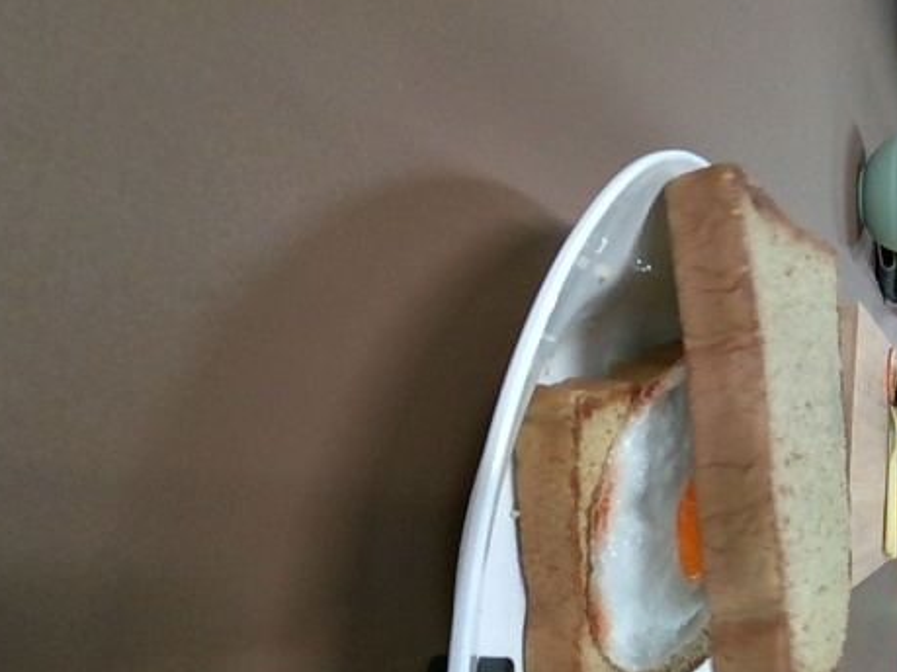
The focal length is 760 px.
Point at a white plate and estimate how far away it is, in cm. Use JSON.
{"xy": [606, 303], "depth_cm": 19.6}
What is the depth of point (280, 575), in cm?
13.8
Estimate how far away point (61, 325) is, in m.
0.10
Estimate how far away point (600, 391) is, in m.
0.17
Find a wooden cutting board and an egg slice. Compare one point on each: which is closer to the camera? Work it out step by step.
Wooden cutting board: pixel (866, 346), depth: about 64.6 cm
Egg slice: pixel (649, 612), depth: about 18.2 cm
Comparison: 18.2 < 64.6
Closer to the camera: egg slice
